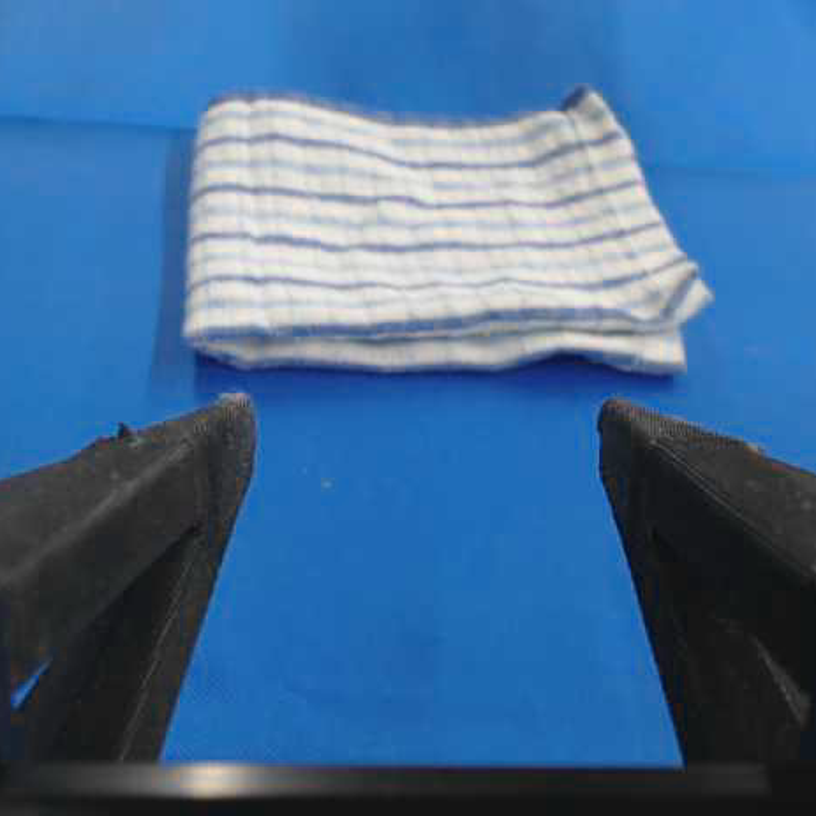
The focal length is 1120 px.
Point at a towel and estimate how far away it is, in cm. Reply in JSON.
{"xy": [369, 242], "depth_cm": 41.7}
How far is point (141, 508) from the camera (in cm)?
12.0
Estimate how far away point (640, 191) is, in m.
0.450
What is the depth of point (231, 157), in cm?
42.8
